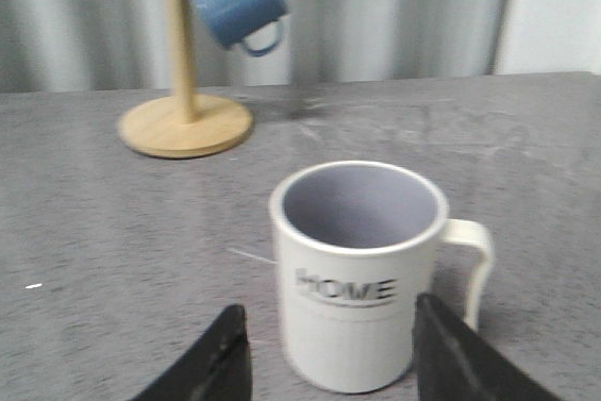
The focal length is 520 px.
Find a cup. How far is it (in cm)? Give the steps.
Position in the image: (362, 227)
Endpoints: (374, 162), (395, 379)
Size in the image = √((395 - 374)² + (379 - 162)²) = 218 px
Actual size ≈ 11.6 cm
Depth = focal length · actual size / size in the image = 520 · 11.6 / 218 = 27.7 cm
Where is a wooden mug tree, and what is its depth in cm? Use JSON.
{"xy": [182, 126], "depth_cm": 52.1}
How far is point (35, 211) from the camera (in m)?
0.417
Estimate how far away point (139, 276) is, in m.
0.351
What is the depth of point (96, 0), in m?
0.611
